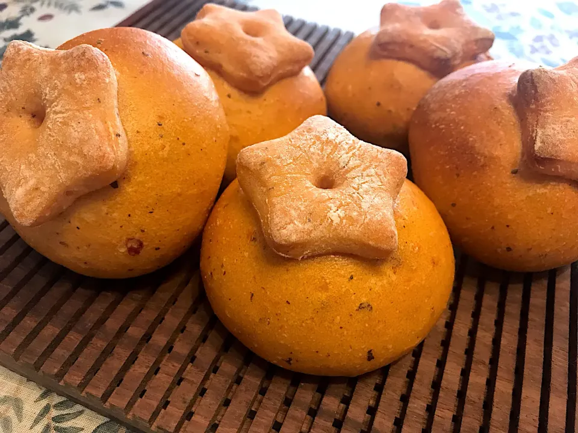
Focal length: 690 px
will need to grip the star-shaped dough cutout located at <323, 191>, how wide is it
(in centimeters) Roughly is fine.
5

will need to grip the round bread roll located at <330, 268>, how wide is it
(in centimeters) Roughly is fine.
8

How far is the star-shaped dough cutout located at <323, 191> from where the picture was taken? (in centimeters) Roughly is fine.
22

